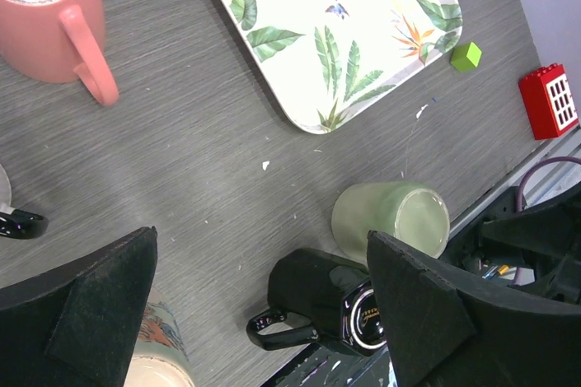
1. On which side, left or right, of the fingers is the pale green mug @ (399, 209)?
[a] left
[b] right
[b]
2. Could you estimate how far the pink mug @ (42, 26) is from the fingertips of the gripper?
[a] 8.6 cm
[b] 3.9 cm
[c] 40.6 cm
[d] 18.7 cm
[d]
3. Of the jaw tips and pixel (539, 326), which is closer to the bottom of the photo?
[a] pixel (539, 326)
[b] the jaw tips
[a]
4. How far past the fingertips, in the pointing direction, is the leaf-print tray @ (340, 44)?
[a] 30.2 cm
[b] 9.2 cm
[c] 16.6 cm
[a]
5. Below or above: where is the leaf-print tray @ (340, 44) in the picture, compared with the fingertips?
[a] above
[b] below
[a]
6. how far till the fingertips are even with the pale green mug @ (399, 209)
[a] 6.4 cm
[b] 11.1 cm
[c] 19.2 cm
[b]
